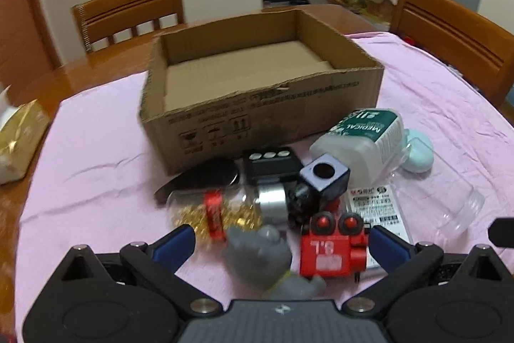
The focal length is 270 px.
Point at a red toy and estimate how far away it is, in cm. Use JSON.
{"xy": [332, 246], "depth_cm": 18.0}
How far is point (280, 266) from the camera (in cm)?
16.0
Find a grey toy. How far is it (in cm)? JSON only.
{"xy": [260, 253], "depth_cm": 15.6}
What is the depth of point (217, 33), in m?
0.393
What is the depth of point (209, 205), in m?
0.188
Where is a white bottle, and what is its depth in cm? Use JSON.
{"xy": [360, 145], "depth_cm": 21.0}
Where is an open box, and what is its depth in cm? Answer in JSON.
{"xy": [264, 113], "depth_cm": 24.5}
